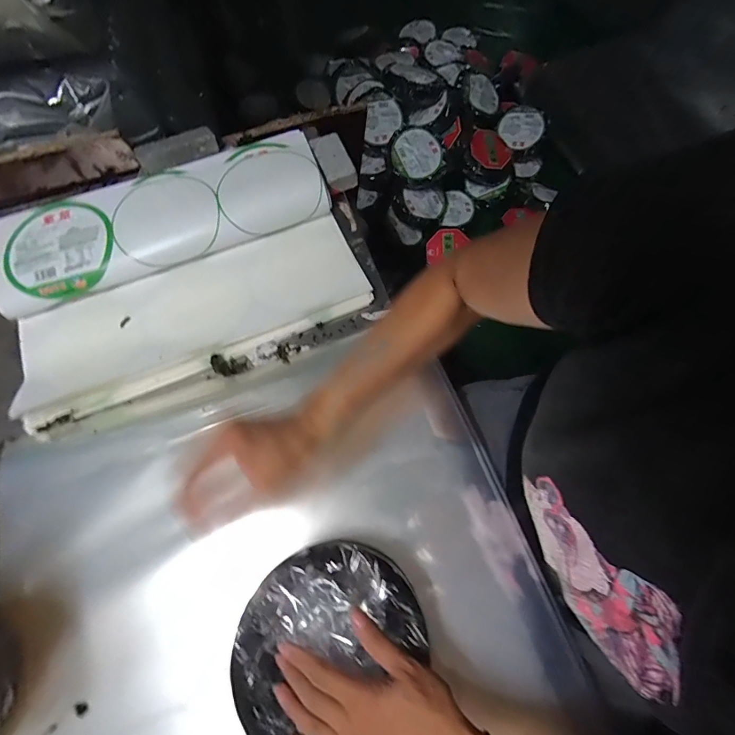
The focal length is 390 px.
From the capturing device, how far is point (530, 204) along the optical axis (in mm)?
1317

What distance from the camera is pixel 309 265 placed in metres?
0.590

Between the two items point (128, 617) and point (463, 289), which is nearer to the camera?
point (463, 289)

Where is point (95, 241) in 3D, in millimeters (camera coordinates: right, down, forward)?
(-402, -187, 581)

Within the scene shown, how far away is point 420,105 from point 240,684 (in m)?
1.444

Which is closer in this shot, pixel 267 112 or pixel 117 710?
pixel 117 710

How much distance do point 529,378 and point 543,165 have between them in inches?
46.44

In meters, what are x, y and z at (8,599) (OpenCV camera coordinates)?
(-0.410, 0.264, 0.455)

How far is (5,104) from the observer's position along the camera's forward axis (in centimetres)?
57.6

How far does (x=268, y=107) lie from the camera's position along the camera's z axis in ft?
5.968

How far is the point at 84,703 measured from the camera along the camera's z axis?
0.412 metres

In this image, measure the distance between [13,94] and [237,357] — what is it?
51.1 cm

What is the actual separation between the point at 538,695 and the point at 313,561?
0.279m

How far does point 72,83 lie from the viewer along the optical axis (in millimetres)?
586

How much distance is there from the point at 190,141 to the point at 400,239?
0.774 metres

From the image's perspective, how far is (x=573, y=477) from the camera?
0.899 ft

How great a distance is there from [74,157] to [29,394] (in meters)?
0.423

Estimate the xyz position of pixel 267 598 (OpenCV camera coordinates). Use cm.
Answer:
(-9.8, 22.6, 39.1)

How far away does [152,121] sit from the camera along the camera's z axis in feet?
2.194

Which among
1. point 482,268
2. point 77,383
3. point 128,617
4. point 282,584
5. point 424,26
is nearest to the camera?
point 482,268

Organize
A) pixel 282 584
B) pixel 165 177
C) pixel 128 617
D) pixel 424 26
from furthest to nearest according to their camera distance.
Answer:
pixel 424 26, pixel 165 177, pixel 128 617, pixel 282 584

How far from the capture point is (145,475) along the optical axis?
511 millimetres

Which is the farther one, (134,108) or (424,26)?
(424,26)
